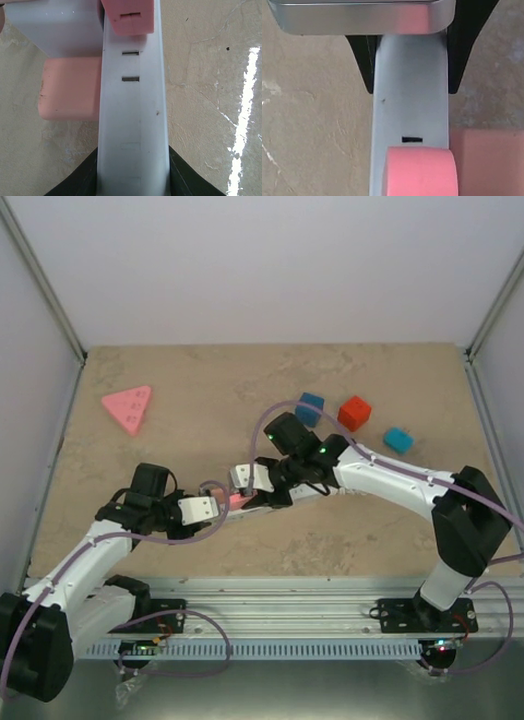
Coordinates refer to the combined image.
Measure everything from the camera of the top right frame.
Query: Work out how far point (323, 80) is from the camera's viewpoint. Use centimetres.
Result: ~25.1 cm
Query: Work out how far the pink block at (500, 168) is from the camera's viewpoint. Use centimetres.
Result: ~16.9 cm
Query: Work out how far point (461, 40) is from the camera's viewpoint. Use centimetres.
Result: ~15.6 cm
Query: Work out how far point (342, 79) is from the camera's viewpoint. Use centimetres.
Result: ~25.3 cm
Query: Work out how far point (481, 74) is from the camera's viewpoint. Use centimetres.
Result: ~26.8 cm
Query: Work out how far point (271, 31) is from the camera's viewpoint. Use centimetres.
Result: ~25.9 cm
